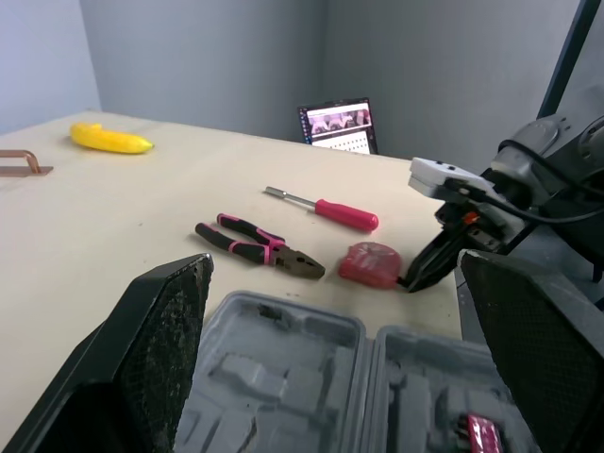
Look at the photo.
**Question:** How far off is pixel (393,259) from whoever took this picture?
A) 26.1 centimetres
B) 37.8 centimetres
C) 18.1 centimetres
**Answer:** B) 37.8 centimetres

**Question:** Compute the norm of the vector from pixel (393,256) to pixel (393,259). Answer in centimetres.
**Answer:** 0.4 centimetres

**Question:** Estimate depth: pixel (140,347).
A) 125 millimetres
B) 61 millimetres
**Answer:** B) 61 millimetres

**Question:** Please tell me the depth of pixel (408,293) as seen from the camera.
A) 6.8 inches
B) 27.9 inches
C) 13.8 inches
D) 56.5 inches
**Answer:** C) 13.8 inches

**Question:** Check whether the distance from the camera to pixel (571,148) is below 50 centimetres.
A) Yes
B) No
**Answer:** A) Yes

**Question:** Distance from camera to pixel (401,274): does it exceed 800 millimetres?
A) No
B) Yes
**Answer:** A) No

